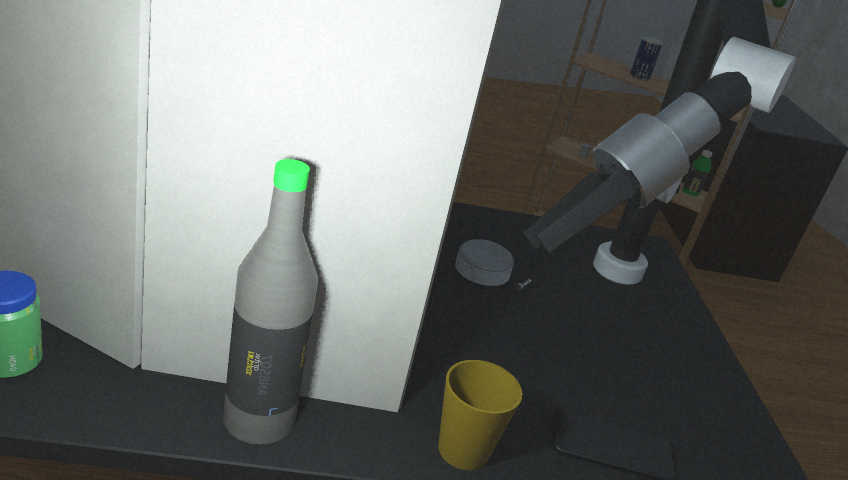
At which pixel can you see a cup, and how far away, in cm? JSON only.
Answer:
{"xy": [469, 424], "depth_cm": 78.2}

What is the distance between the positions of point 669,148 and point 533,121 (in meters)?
3.01

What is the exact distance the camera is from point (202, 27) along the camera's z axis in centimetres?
66.3

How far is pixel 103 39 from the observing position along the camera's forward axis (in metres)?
0.68

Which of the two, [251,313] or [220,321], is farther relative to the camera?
[220,321]

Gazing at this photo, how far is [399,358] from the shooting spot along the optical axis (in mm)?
839

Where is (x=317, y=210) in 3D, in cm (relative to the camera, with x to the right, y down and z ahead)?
(-10.3, -2.9, 75.0)

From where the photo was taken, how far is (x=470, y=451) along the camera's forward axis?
805mm

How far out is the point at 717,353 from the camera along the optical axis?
3.667 ft

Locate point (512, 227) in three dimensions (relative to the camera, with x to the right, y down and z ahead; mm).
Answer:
(151, -21, 1323)

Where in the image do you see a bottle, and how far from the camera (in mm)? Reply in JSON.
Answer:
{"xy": [272, 318], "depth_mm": 715}

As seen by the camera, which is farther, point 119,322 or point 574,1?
point 574,1

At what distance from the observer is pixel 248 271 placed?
27.94 inches

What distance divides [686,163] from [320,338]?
1.401 feet

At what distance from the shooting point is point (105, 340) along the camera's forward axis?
0.85 meters

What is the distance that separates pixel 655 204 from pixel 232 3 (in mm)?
749

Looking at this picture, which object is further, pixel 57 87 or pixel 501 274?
pixel 501 274

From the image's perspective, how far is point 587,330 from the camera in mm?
1100

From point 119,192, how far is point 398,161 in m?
0.27
